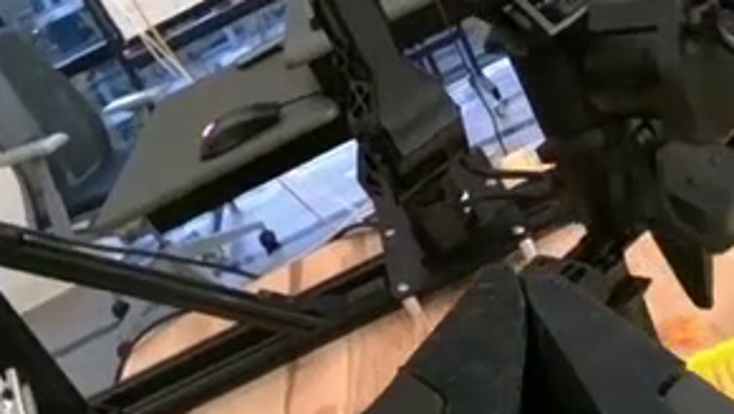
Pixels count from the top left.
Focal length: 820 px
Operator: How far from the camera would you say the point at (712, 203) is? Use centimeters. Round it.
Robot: Roughly 38 cm.
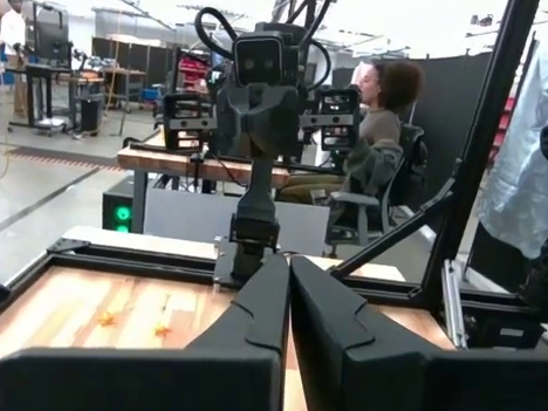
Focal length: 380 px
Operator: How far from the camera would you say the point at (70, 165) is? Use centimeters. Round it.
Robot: Roughly 434 cm.
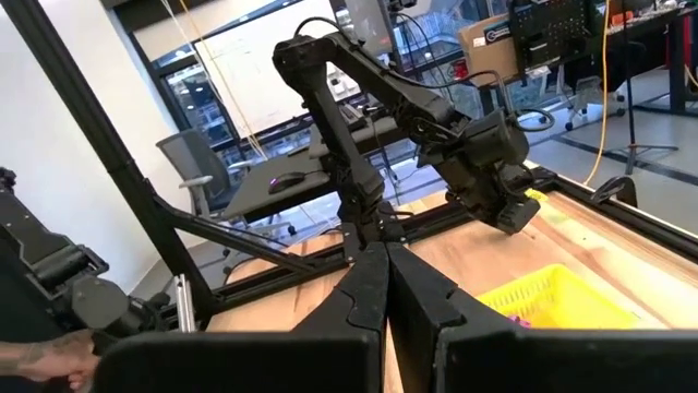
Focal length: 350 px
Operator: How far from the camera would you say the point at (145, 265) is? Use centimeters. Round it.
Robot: Roughly 322 cm.
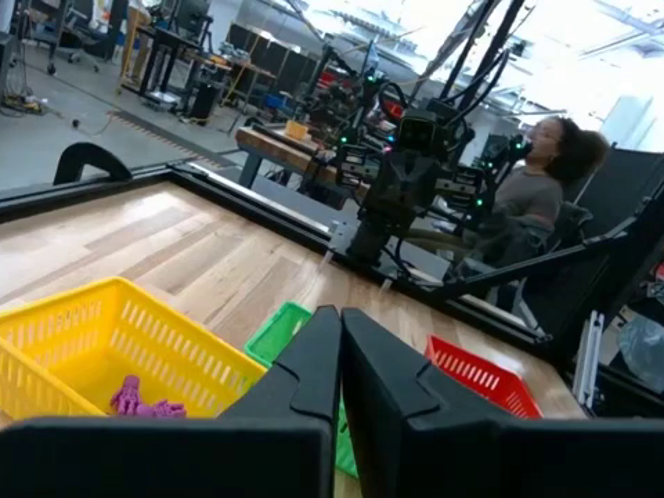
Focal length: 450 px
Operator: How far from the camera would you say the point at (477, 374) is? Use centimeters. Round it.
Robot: Roughly 50 cm.
